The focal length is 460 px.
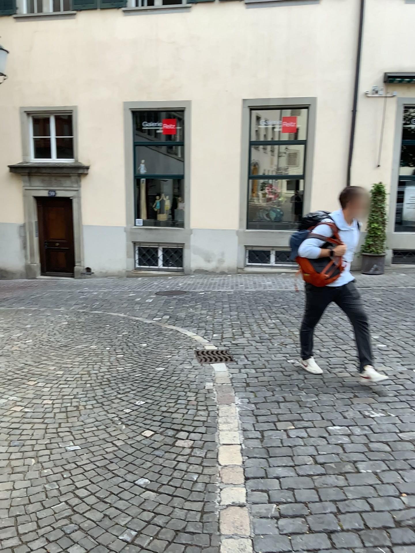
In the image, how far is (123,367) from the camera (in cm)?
452

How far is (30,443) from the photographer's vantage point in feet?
9.67

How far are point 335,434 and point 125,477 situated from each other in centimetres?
140

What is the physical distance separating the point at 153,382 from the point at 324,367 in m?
1.62

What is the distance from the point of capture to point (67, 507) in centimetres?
229

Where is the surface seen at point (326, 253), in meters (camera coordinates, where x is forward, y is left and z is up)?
(3.92, -1.01, 0.19)

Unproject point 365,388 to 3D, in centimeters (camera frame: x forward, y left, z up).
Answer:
(385, -131, -95)

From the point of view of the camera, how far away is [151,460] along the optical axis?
109 inches

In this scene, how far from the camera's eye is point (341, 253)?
4016 mm

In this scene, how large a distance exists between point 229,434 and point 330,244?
5.93 ft

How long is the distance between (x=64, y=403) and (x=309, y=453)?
1.91 meters

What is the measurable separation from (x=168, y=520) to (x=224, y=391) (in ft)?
5.74

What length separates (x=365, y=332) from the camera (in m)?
4.06

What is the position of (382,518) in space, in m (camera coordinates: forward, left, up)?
(2.17, -0.82, -1.15)

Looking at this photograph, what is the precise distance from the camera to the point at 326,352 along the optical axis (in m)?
4.82

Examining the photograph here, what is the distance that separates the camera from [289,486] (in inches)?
97.1

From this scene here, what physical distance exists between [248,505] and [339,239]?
2.39 metres

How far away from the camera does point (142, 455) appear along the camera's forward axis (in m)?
2.81
